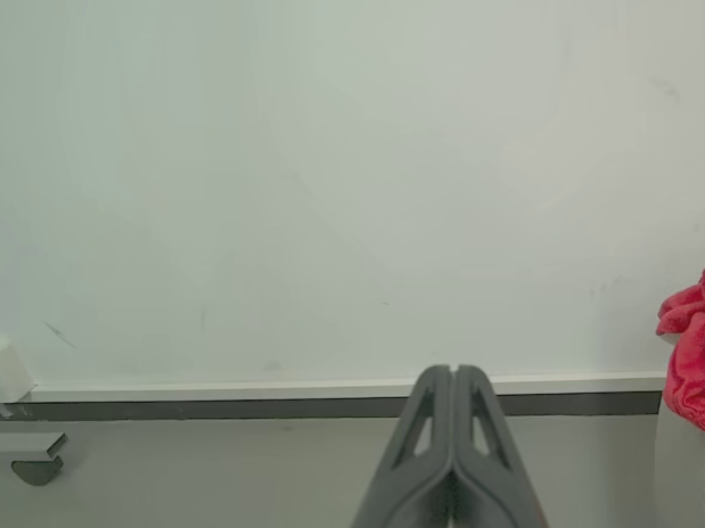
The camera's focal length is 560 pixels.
[request] Which lies at a shorter distance from the camera: pixel (393,72) or pixel (301,271)?
[A] pixel (393,72) [B] pixel (301,271)
[reply] [A]
[request] How far does pixel (493,125) lie from the point of view of this shot?
[A] 132.5 centimetres [B] 575.1 centimetres [C] 276.0 centimetres [D] 63.6 centimetres
[reply] [D]
[request] Along the viewing direction, how far away is pixel (395,146)?
[A] 34.0 centimetres [B] 8.5 centimetres [C] 17.0 centimetres [D] 68.1 centimetres
[reply] [D]
[request] the camera and pixel (169,32) less than 100 centimetres apart?
[A] Yes [B] No
[reply] [A]
[request] what depth is pixel (409,171) at
[A] 109.4 centimetres [B] 27.4 centimetres [C] 43.5 centimetres [D] 69.0 centimetres
[reply] [D]
[request] How far is pixel (673,172) from me, looking through this camera?
[A] 59.5 centimetres [B] 28.5 centimetres
[reply] [A]
